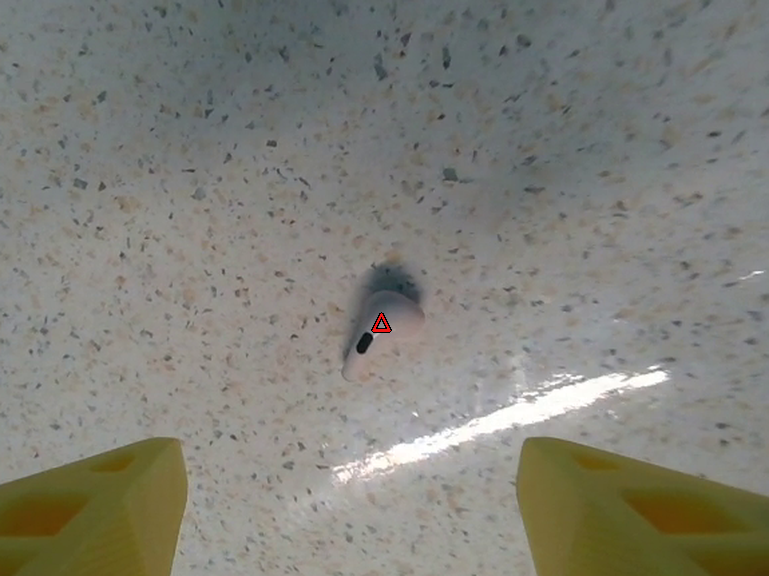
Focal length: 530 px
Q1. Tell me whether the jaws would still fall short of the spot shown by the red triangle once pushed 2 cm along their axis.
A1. yes

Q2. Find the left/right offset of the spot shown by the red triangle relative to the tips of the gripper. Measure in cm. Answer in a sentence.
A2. Relative to the jaws, the side-to-side position of the spot shown by the red triangle is 0.9 cm to the right.

